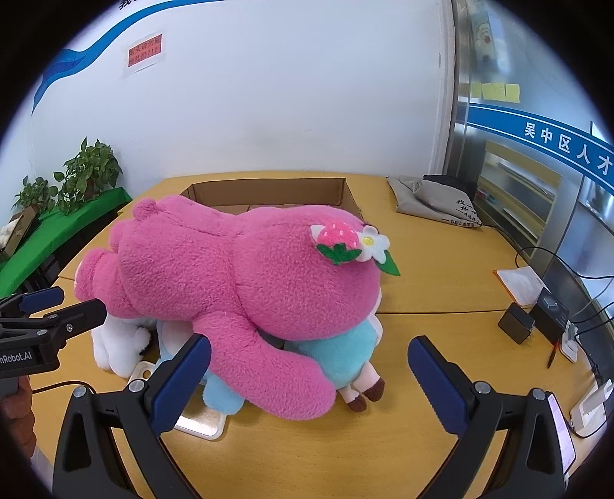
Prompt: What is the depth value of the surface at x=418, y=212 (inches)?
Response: Roughly 25.7in.

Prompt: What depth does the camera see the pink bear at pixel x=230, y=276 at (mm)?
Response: About 185mm from the camera.

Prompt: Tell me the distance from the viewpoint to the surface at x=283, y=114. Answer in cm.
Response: The depth is 83.9cm.

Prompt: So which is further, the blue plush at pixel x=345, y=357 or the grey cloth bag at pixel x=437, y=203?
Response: The grey cloth bag.

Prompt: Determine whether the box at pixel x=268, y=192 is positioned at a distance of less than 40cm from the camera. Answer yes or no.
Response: no

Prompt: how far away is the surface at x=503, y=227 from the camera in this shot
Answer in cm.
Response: It's about 62.7cm away.

